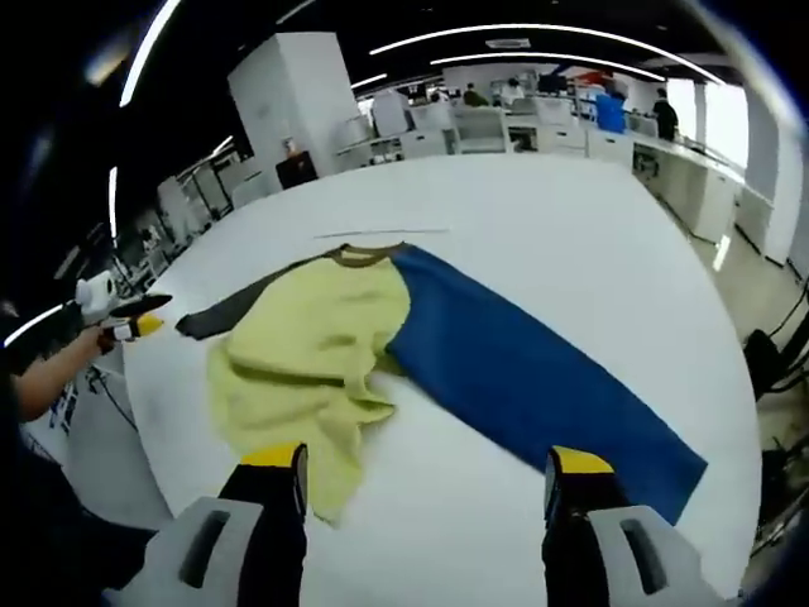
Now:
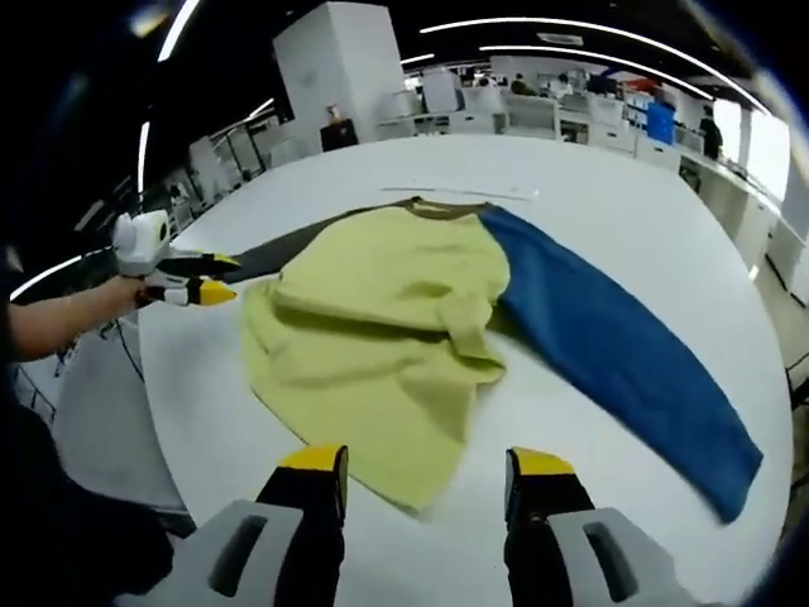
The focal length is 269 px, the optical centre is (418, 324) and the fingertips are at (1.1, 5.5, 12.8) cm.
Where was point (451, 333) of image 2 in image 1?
[345, 381]
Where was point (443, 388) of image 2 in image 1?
[338, 427]
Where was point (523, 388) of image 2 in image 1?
[414, 423]
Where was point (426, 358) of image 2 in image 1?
[331, 402]
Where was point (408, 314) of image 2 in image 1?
[320, 365]
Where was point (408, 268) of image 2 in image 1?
[327, 320]
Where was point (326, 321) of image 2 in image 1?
[266, 374]
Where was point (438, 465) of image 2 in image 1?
[342, 486]
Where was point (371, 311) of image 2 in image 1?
[292, 365]
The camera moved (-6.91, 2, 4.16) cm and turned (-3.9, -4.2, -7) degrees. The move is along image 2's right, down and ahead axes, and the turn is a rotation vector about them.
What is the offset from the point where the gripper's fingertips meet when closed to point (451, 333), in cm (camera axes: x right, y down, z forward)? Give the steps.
Match in image 1: (345, 381)
Lens distortion: small
With the camera's turn undone = (345, 381) rotated by (3.9, 4.2, 7) degrees = (361, 353)
Disparity in x = 361 - 451 = -90 px
Pixels from centre = 361 - 418 = -57 px
Depth = (focal length * move right - pixels from centre * move ahead) / disparity = (269 * (-6.91) - (-57) * 4.16) / (-90) = (-1858.79 - (-237.12)) / (-90) = -1621.67 / (-90) = 18.0 cm
Right of the camera = (x - centre x) * depth / focal length = (451 - 418) * 18.0 / 269 = 2.2 cm
Down from the camera = (y - centre y) * depth / focal length = (333 - 324) * 18.0 / 269 = 0.6 cm
Offset = (right, down, depth) - fingertips = (2.2, 0.6, 18.0) - (1.1, 5.5, 12.8) = (1.1, -4.9, 5.2) cm
Between the fingers? no
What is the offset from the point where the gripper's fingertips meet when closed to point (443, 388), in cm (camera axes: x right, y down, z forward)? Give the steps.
Match in image 1: (338, 427)
Lens distortion: too large to triangulate
Estimated depth: about 16.7 cm
Right of the camera = (x - centre x) * depth / focal length = (443 - 418) * 16.7 / 269 = 1.6 cm
Down from the camera = (y - centre y) * depth / focal length = (388 - 324) * 16.7 / 269 = 4.0 cm
Offset = (right, down, depth) - fingertips = (1.6, 4.0, 16.7) - (1.1, 5.5, 12.8) = (0.5, -1.5, 3.9) cm
Between the fingers? no
